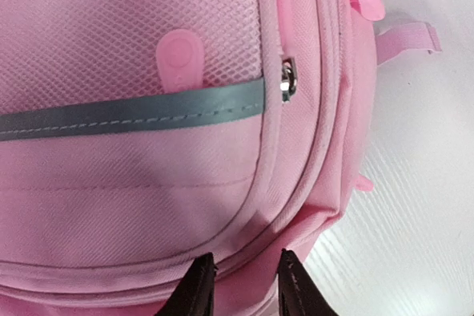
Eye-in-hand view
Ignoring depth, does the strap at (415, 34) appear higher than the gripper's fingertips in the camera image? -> Yes.
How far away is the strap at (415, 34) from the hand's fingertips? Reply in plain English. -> Straight-line range from the fingertips to the strap at (415, 34): 22.5 centimetres.
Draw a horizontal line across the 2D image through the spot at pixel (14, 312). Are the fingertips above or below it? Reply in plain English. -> In the 2D image, the fingertips are above the spot at pixel (14, 312).
